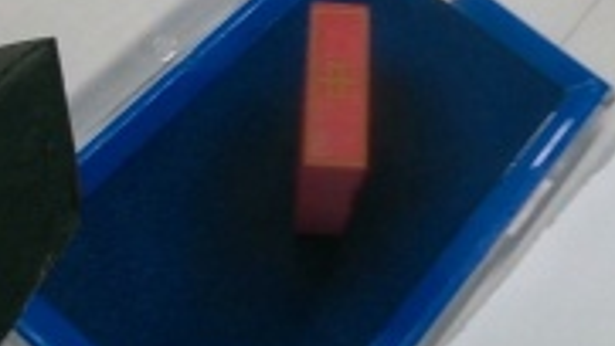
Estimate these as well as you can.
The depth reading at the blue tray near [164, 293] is 0.157 m.
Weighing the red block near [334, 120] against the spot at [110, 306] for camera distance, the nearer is the red block near [334, 120].
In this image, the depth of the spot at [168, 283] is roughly 0.158 m.
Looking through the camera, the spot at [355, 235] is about 0.164 m away.
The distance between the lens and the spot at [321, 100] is 0.131 m.
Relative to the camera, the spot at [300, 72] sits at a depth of 0.177 m.
